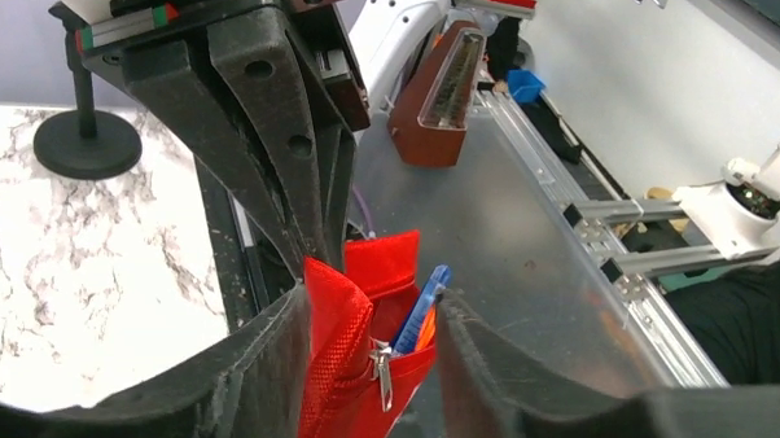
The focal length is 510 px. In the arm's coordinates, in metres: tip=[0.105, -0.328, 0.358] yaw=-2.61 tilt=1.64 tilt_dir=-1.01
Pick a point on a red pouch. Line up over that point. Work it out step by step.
Red pouch: pixel (362, 306)
Spot straight below the gripper: (365, 302)
Gap right in the picture ≈ -0.002 m
Gap up in the picture ≈ -0.003 m
Picture right, in the arm's axes = (cos(yaw), sin(yaw)) = (cos(-2.61), sin(-2.61)) = (-0.862, -0.507)
Picture up, in the arm's axes = (-sin(yaw), cos(yaw)) = (0.507, -0.862)
Move = gap right * picture right + gap up * picture up = -0.002 * (-0.862, -0.507) + (-0.003) * (0.507, -0.862) = (0.000, 0.004) m
Goal = tip + move = (0.105, -0.328) + (0.000, 0.004) = (0.105, -0.324) m
Length of the move = sqrt(0.000^2 + 0.004^2) = 0.004 m
Already lined up (within 0.02 m)? 0.004 < 0.02, so yes
